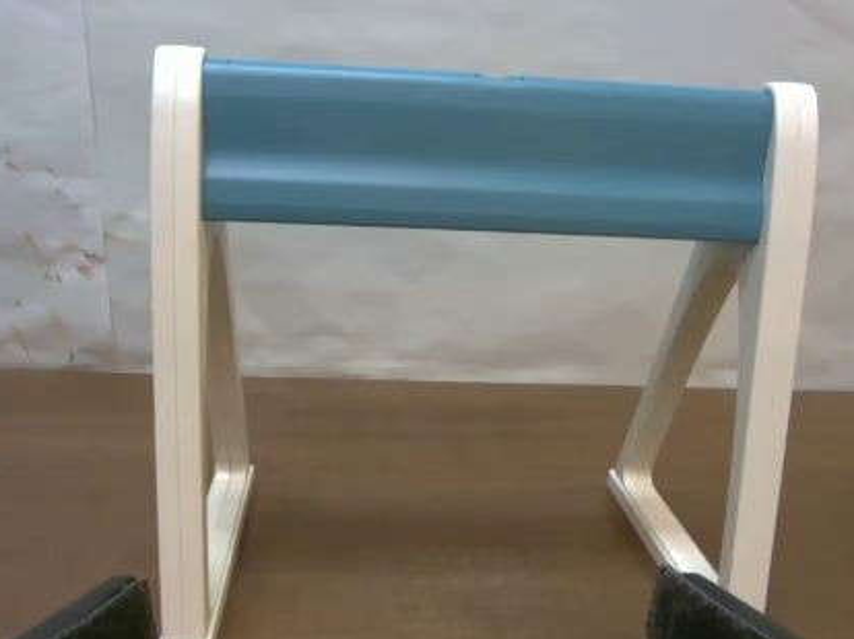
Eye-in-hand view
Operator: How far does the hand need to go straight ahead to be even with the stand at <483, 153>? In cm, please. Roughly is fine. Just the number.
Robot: 25
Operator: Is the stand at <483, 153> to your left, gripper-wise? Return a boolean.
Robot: false
